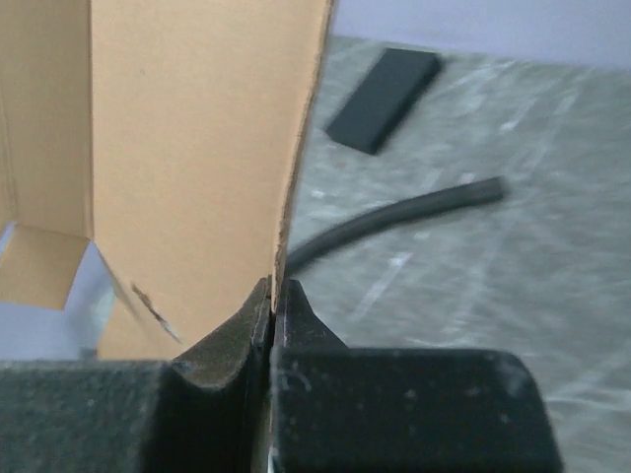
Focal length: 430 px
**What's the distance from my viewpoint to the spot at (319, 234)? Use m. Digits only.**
0.558

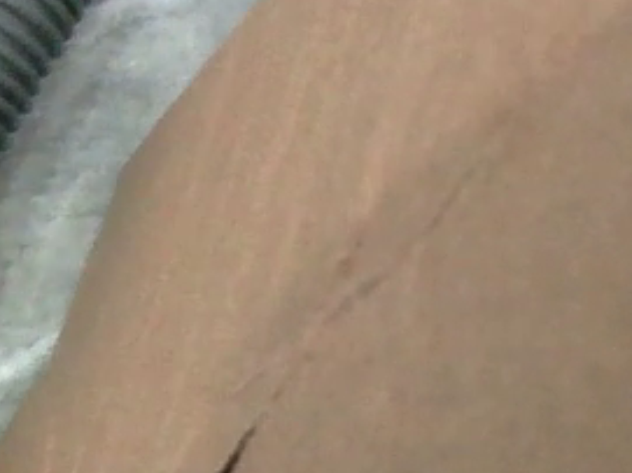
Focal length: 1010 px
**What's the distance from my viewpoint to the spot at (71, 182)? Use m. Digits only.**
0.173

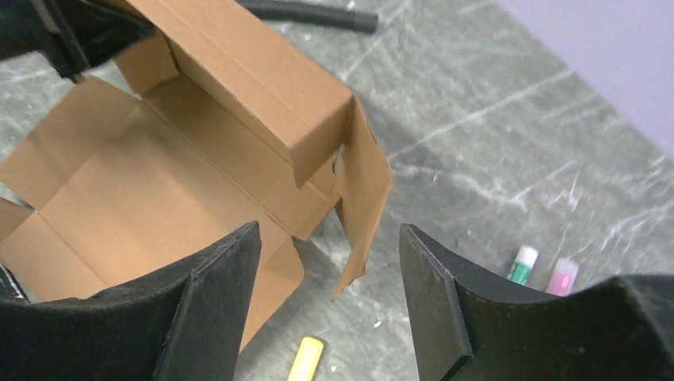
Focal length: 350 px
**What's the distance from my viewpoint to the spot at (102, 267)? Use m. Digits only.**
0.393

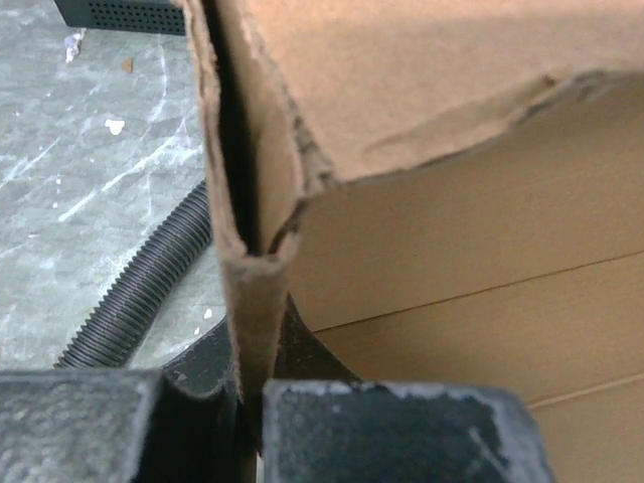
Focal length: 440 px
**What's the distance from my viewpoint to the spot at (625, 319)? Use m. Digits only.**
0.233

